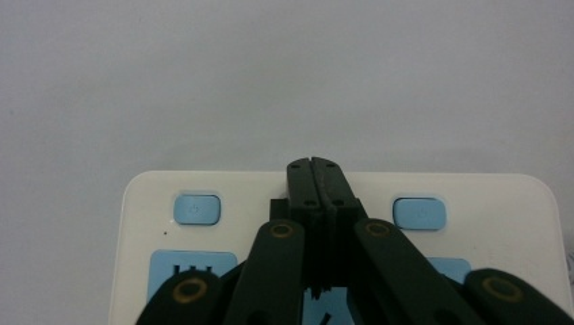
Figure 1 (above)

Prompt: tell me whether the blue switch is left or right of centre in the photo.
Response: Left

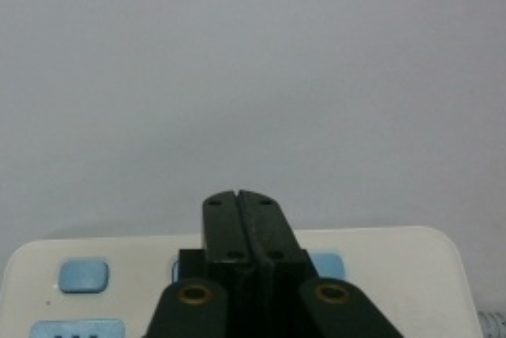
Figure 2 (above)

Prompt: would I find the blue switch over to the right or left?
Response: Left

